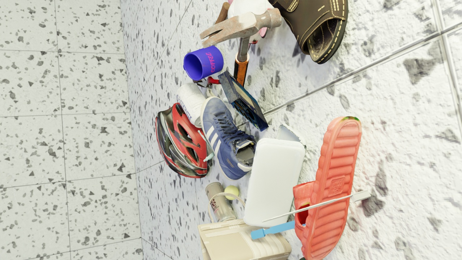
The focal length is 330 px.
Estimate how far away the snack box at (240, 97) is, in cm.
71.3
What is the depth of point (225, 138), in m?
0.777
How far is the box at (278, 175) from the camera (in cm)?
69.0
